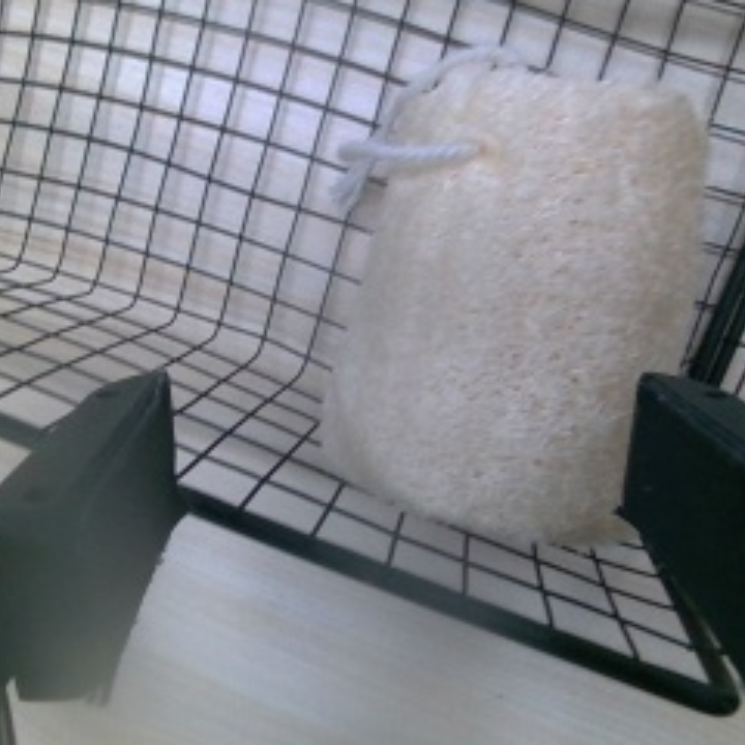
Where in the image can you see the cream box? Cream box not found.
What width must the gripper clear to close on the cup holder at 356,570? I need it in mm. Not visible.
